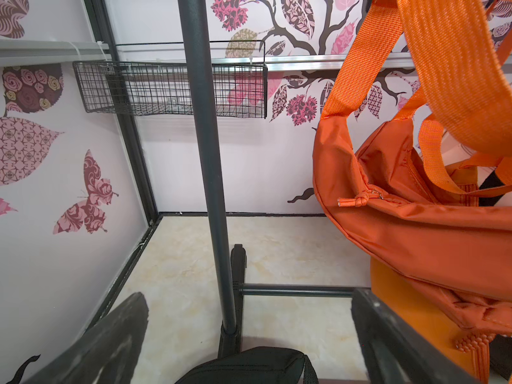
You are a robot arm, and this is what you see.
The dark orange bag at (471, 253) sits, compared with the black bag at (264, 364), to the right in the photo.
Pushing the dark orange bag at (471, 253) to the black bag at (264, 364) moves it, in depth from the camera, farther
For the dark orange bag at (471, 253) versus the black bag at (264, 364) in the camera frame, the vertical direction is up.
